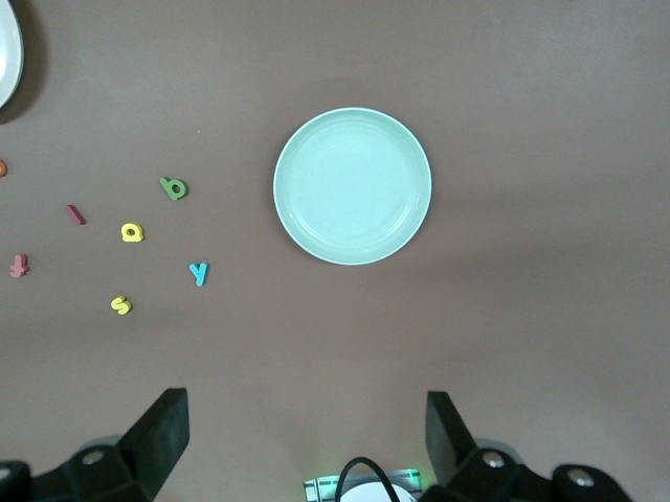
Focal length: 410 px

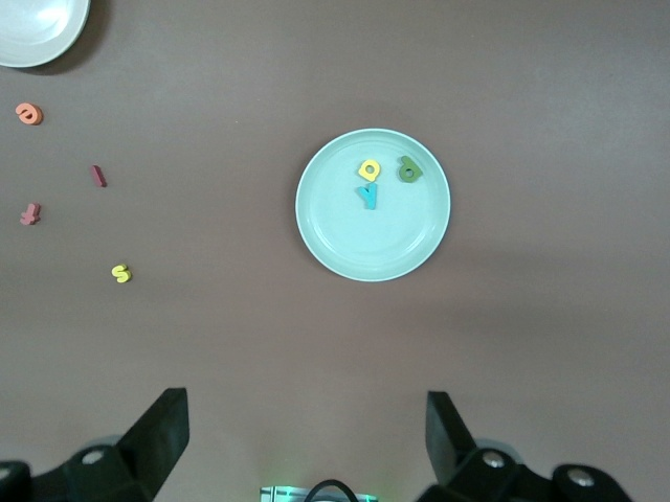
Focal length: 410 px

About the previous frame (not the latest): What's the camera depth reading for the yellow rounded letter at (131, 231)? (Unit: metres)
0.544

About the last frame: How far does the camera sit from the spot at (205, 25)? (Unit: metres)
0.493

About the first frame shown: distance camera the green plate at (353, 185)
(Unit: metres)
0.529

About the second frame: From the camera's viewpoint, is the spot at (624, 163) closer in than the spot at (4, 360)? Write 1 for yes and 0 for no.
1

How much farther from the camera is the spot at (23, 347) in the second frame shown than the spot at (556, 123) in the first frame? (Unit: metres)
0.098

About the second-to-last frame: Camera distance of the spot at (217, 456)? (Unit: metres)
0.667

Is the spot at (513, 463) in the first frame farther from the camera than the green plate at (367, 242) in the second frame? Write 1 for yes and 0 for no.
0

